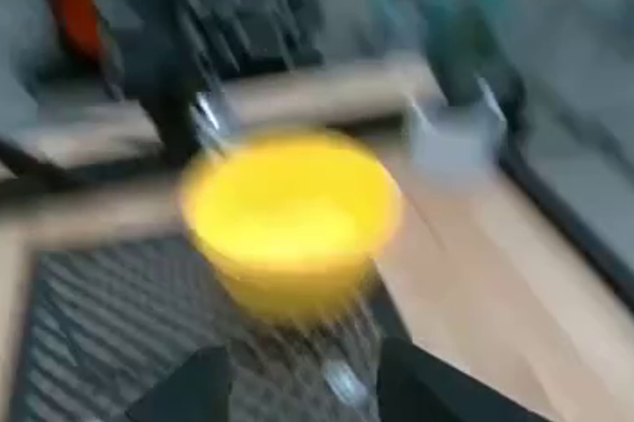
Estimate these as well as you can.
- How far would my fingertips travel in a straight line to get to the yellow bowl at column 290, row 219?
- 22.1 centimeters
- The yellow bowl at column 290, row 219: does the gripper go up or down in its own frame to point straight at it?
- down
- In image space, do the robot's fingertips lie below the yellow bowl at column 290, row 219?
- yes
